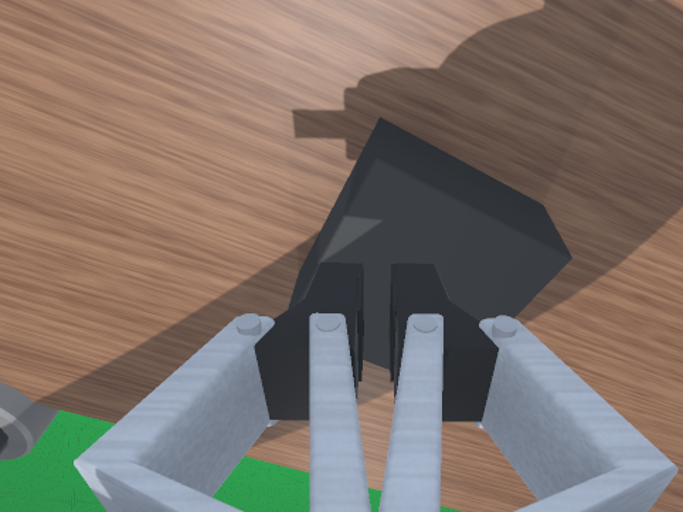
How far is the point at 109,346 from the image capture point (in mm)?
326

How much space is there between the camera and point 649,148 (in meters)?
0.205

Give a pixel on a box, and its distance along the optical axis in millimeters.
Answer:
(437, 224), 185 millimeters

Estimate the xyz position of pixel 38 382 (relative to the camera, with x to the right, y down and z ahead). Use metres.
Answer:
(-0.228, 0.097, 0.357)

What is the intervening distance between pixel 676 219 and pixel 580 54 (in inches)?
4.20

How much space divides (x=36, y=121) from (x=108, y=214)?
2.15 inches

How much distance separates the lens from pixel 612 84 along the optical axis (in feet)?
0.630

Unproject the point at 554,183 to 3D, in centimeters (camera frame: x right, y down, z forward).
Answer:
(10.9, -3.7, 22.1)

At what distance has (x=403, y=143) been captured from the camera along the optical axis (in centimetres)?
19.8

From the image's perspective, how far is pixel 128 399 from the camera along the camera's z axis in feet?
1.179

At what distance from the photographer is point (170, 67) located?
0.212 metres

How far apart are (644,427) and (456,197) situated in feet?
0.919

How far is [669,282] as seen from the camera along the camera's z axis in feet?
0.808

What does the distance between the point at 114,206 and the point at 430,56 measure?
185 millimetres

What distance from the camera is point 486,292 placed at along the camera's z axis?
7.95 inches
